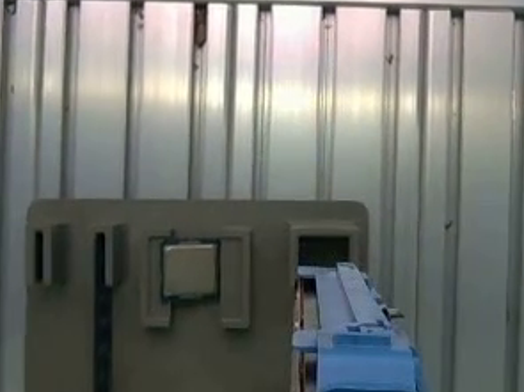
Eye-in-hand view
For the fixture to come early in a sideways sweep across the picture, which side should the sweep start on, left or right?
Left
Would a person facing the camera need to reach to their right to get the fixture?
Yes
